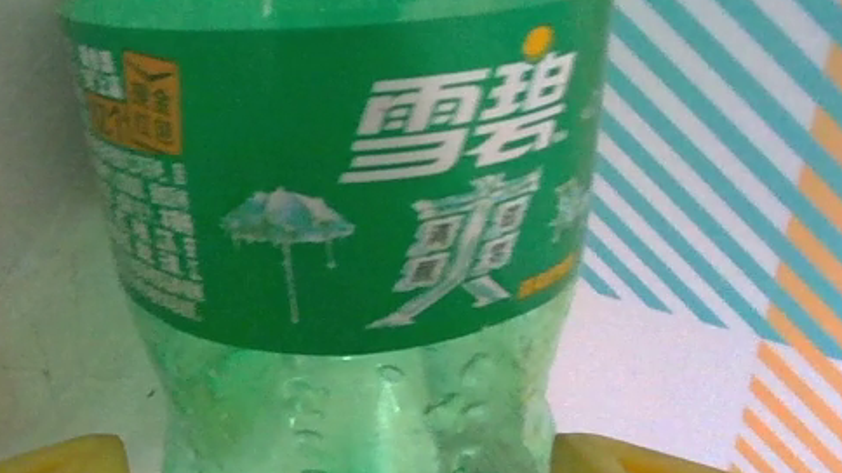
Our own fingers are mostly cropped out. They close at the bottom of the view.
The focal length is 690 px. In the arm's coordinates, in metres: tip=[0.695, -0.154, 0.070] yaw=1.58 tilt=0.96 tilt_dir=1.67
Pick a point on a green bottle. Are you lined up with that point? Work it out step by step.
Green bottle: pixel (336, 0)
Going straight down, the gripper lands at: (335, 470)
Gap right in the image ~ -0.014 m
Gap up in the image ~ 0.062 m
Image right, in the arm's axes = (cos(yaw), sin(yaw)) = (cos(1.58), sin(1.58)) = (-0.009, 1.000)
Image up, in the arm's axes = (-sin(yaw), cos(yaw)) = (-1.000, -0.009)
Move = gap right * image right + gap up * image up = -0.014 * (-0.009, 1.000) + 0.062 * (-1.000, -0.009) = (-0.062, -0.015) m
Goal = tip + move = (0.695, -0.154) + (-0.062, -0.015) = (0.633, -0.169) m
Distance to move = sqrt((-0.062)**2 + (-0.015)**2) = 0.064 m
Lined up (within 0.02 m)? 0.064 >= 0.02, so no
